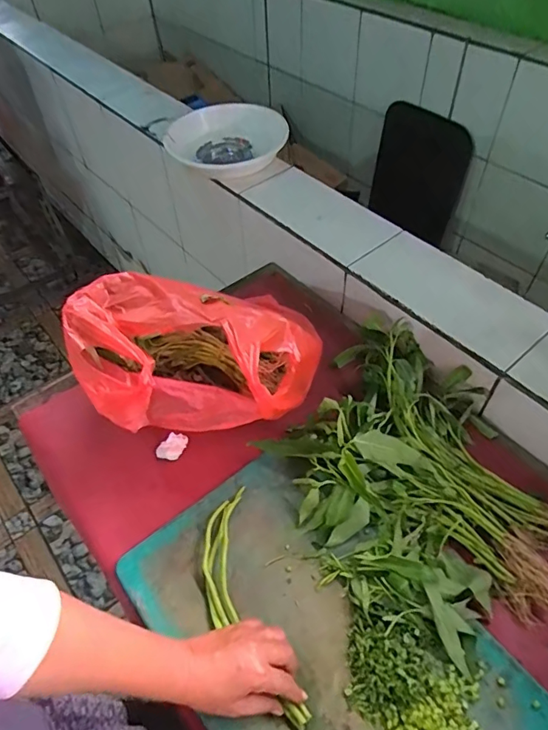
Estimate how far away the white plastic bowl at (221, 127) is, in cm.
104.4
